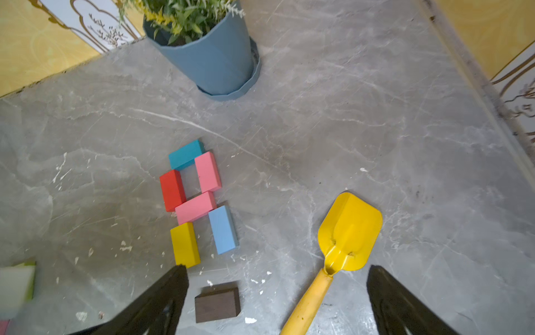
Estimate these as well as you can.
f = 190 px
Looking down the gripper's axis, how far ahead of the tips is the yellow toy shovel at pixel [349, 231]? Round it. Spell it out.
twelve centimetres
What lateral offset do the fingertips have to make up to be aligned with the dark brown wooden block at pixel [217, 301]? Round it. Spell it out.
left: eight centimetres
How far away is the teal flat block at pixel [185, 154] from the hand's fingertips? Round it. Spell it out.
twenty-nine centimetres
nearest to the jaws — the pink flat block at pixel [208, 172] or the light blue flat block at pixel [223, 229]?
the light blue flat block
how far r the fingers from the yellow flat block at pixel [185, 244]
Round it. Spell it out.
twenty-four centimetres
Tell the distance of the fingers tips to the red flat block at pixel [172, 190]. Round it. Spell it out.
twenty-eight centimetres
